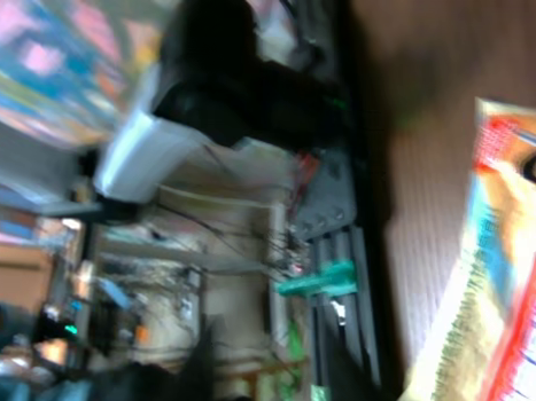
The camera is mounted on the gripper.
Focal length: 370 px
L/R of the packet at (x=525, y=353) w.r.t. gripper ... right
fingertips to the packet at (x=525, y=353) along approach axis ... 61 millimeters
